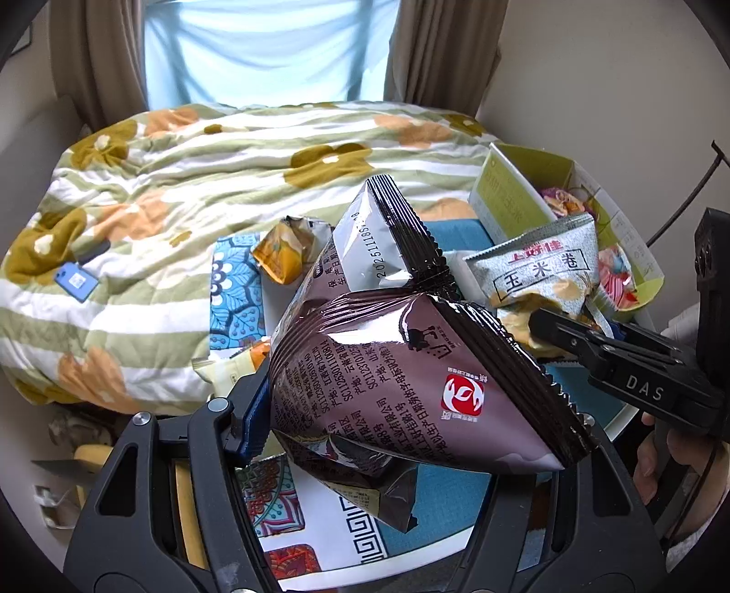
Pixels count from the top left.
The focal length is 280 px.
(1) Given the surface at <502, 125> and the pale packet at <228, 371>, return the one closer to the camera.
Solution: Should be the pale packet at <228, 371>.
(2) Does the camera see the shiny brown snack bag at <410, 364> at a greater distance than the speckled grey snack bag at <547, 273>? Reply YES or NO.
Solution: NO
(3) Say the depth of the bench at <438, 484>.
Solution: Depth: 21.9 centimetres.
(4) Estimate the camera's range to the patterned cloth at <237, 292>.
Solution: Roughly 32.2 centimetres from the viewpoint.
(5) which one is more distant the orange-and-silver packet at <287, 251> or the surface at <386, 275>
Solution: It would be the orange-and-silver packet at <287, 251>.
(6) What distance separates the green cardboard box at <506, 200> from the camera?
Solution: Approximately 36.7 centimetres.
